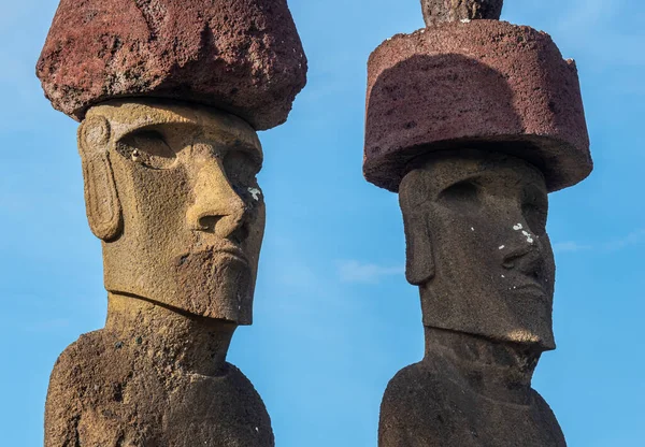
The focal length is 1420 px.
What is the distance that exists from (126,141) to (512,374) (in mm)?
2871

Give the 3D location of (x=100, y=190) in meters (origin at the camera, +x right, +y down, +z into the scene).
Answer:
(-1.10, -0.16, 7.05)

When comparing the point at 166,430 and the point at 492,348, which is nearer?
the point at 166,430

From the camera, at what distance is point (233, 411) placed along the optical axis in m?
7.14

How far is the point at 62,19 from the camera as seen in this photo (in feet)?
23.9

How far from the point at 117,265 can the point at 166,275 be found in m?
0.26

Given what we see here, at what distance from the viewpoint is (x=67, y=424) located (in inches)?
264

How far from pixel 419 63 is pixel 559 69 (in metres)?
0.86

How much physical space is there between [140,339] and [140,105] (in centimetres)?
118

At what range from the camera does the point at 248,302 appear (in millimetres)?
7176

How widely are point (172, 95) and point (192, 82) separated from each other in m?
0.13

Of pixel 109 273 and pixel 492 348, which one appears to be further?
pixel 492 348

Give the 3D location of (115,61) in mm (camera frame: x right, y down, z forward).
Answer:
(-1032, -806, 7082)

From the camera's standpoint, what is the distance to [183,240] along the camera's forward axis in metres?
6.97

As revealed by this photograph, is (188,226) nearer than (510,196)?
Yes

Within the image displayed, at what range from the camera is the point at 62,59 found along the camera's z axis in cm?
721

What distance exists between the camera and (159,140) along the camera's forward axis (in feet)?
23.7

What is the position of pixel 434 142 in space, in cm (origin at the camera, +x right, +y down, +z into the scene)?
(68, -49, 859)

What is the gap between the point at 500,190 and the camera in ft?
28.8

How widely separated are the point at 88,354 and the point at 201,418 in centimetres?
64

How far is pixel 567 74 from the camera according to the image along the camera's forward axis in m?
8.78
